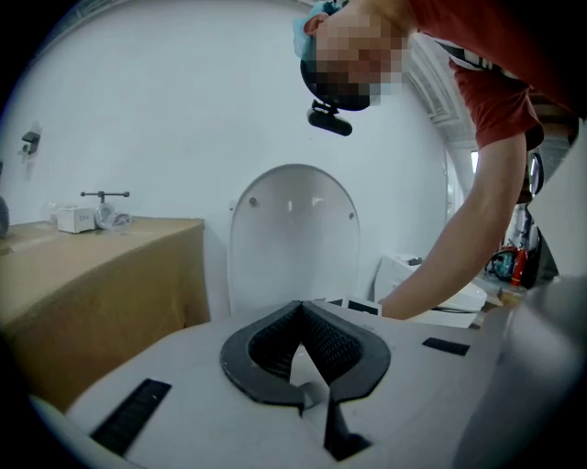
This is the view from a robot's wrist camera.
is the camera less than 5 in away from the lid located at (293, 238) No
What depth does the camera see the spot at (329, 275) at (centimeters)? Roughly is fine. Looks like 37 cm.
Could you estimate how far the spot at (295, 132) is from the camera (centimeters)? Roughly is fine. The depth is 50 cm.
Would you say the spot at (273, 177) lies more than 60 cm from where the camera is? No
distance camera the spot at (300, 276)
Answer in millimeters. 330 mm.
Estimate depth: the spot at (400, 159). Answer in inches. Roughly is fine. Somewhere near 34 in.
